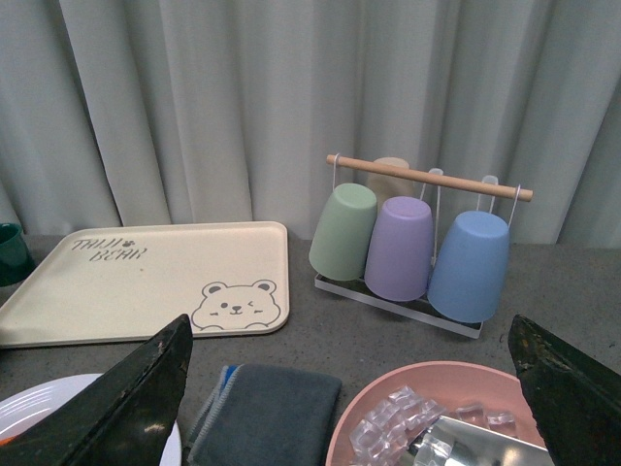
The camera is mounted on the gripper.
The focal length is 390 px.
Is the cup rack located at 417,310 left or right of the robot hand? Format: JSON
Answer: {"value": "right"}
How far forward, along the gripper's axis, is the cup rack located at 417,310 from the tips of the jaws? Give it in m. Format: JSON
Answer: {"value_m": 0.307}
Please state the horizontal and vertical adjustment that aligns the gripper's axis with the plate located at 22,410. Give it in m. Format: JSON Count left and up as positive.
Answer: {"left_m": 0.286, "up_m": -0.259}
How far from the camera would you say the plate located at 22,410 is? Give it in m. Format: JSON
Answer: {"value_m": 0.369}
